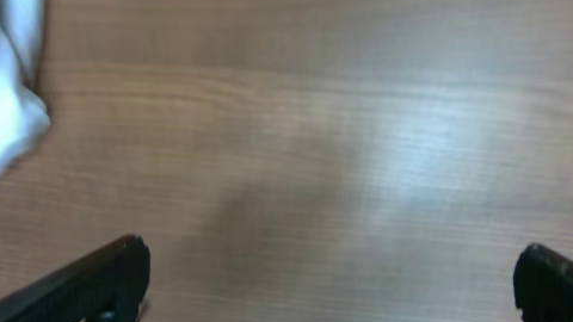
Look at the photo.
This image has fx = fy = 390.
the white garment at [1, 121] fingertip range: 24.6 centimetres
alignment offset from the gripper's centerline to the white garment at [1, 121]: left 20.2 centimetres and down 3.0 centimetres
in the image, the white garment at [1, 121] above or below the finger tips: above
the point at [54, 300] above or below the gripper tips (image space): below
